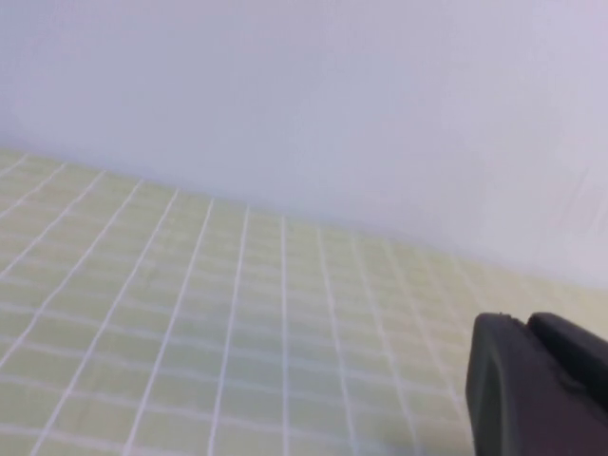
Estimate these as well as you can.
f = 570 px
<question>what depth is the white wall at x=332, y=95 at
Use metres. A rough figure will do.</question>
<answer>0.72 metres.</answer>
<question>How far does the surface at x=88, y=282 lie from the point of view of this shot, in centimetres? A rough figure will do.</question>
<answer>Looks like 50 centimetres.</answer>
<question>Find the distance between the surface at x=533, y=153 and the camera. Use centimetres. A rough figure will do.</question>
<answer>Maybe 75 centimetres.</answer>
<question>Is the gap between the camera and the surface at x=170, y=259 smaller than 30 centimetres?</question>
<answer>No</answer>
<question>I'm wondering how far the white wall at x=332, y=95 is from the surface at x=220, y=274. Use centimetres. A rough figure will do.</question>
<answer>Roughly 28 centimetres in a straight line.</answer>
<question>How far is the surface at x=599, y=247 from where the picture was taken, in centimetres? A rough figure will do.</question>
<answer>The surface at x=599, y=247 sits about 81 centimetres away.</answer>
